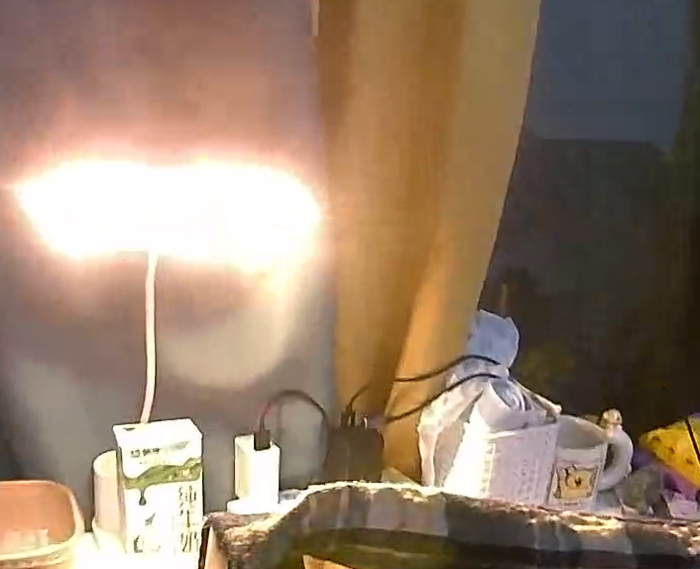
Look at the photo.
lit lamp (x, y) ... (160, 211)
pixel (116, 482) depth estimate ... 44.4cm
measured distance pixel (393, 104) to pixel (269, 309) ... 19.8cm
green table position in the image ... not found
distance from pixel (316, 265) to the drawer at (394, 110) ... no drawer in this image
